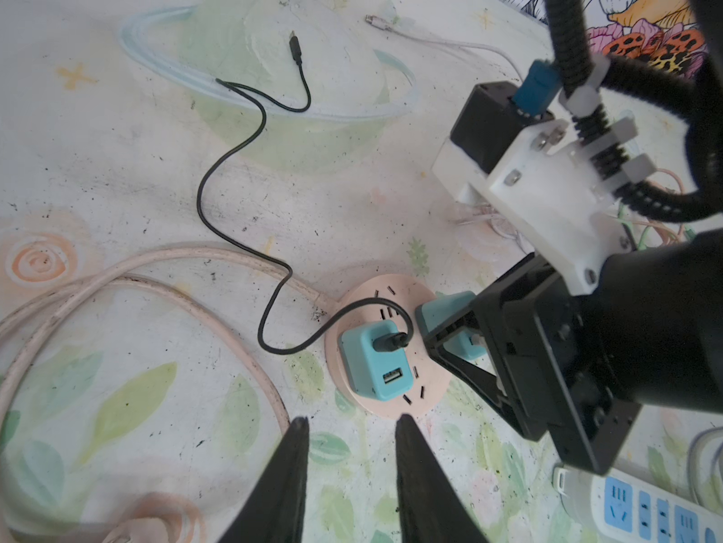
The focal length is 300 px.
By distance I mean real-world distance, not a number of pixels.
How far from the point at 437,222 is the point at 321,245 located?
12.4cm

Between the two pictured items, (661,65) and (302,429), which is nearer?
(302,429)

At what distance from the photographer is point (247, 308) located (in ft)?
0.746

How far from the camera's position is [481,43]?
1.305ft

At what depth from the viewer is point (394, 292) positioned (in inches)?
9.44

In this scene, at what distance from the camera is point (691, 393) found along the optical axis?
0.103 m

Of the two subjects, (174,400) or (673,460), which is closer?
(174,400)

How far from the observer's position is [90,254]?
0.653 ft

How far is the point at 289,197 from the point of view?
0.845 feet

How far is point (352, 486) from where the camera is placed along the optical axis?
0.743 ft

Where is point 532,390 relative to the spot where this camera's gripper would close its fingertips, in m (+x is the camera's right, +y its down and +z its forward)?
(0.069, -0.004, 0.026)

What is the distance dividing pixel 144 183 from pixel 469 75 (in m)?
0.372

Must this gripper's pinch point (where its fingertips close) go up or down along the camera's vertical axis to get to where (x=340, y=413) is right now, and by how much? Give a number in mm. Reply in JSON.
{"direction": "down", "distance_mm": 53}

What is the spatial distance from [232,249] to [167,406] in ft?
0.352

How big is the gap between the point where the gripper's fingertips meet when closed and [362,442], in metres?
0.157

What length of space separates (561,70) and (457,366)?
0.474ft

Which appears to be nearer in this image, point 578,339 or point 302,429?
point 302,429

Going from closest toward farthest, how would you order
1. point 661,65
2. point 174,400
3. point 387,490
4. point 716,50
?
1. point 716,50
2. point 174,400
3. point 387,490
4. point 661,65

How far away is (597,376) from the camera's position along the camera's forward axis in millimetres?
122

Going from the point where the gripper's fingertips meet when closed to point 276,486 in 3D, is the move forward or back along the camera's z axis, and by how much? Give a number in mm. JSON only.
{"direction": "back", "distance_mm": 28}

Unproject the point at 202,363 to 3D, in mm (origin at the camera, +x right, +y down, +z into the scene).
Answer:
(-110, 59, 209)

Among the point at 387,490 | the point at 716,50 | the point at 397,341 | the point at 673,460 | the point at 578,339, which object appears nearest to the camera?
the point at 716,50

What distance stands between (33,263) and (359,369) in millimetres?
215

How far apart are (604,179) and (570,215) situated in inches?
0.64

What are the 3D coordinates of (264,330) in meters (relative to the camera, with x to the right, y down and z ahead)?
(-0.073, 0.041, 0.228)

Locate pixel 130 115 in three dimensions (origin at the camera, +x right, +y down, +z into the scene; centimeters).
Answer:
(-17.7, -11.2, 22.7)

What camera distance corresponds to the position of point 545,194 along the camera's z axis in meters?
0.133
